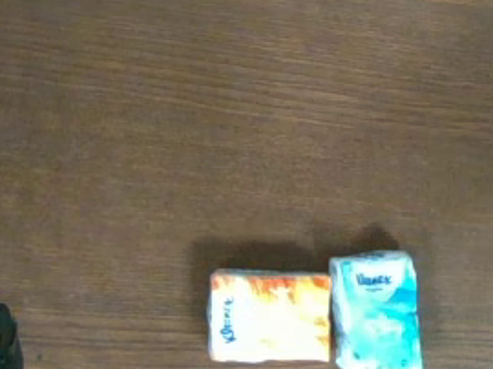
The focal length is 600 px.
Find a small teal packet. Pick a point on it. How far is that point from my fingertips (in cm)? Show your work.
Where the fingertips would meet: at (311, 334), depth ≈ 9.5 cm
Small teal packet: at (373, 278), depth ≈ 37.1 cm
Ahead = object depth - fingertip depth = 37.1 - 9.5 = 27.6 cm
Right of the fingertips ≈ 3.6 cm
Down from the fingertips ≈ 6.3 cm
Total distance = √(ahead² + right² + down²) = √(27.6² + 3.6² + 6.3²) = 28.5 cm
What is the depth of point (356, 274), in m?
0.371
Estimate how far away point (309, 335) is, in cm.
36.1
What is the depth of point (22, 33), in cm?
41.8
